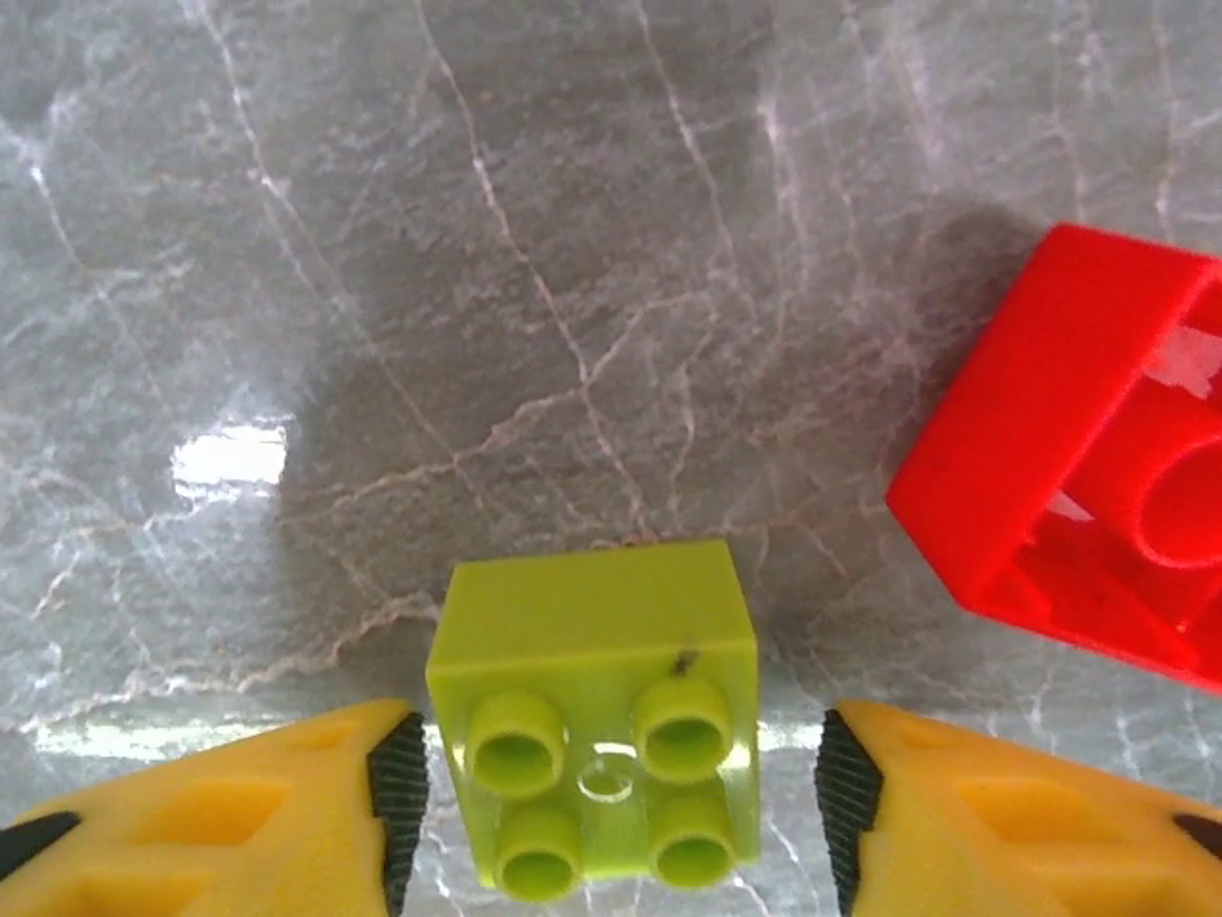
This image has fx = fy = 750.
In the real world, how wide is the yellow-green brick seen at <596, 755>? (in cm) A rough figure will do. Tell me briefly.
Something like 3 cm.
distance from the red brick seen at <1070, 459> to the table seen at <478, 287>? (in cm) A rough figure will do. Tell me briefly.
About 5 cm, straight-line.
